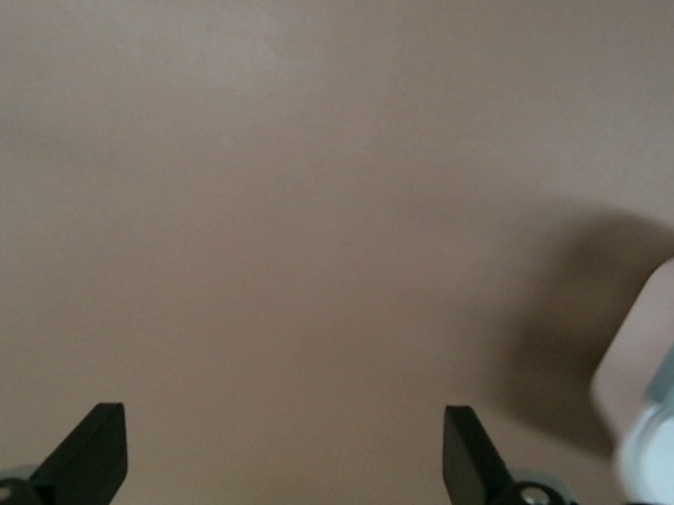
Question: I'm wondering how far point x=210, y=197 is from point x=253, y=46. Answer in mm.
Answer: 164 mm

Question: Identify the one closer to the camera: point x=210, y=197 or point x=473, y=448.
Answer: Point x=473, y=448

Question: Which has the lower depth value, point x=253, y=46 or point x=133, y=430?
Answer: Point x=253, y=46

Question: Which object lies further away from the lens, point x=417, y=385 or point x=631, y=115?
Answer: Point x=417, y=385

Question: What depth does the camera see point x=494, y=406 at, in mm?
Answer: 616 mm

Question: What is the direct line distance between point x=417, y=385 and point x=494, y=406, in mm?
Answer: 88 mm

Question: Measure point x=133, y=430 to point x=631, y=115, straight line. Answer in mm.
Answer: 655 mm

